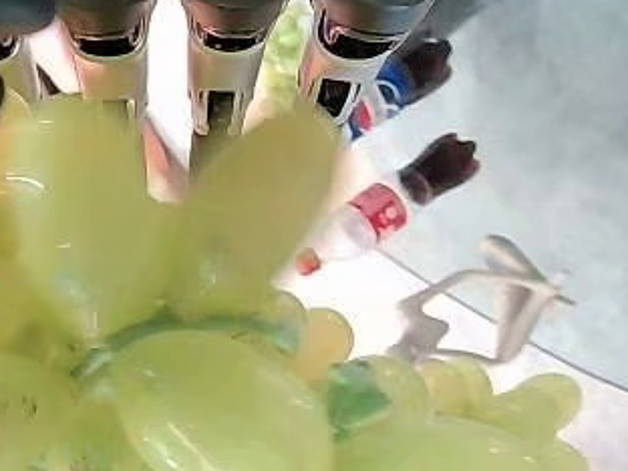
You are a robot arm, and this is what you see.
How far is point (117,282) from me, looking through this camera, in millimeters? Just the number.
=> 91
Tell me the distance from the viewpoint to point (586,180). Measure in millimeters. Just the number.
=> 727
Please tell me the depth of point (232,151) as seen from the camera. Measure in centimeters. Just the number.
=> 11.0
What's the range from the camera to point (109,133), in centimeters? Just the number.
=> 9.7
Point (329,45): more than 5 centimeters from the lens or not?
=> yes
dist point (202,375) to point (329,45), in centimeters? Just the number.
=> 6.3
